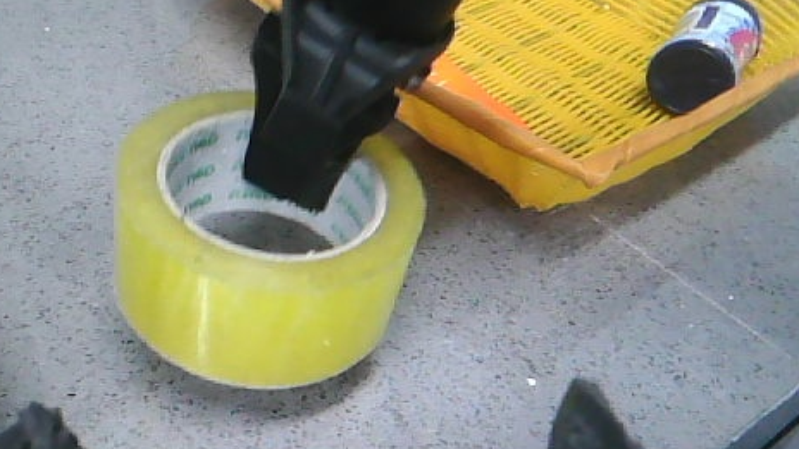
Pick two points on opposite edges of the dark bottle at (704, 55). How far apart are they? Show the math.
Real size: about 8.1 cm
Edges: (665, 108), (746, 2)
Apparent size = sqrt((746 - 665)^2 + (108 - 2)^2) = 133 px
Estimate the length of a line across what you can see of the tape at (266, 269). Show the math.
Real size: about 10.3 cm
Edges: (116, 197), (398, 294)
Apparent size = sqrt((398 - 116)^2 + (294 - 197)^2) = 298 px
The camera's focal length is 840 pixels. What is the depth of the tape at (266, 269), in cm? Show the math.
Depth = focal length * real size / apparent size = 840 * 10.3 / 298 = 29.0 cm
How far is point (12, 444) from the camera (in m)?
0.09
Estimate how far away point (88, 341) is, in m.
0.35
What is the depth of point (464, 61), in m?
0.52
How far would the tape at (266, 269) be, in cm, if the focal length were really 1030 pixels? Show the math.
Depth = focal length * real size / apparent size = 1030 * 10.3 / 298 = 35.6 cm
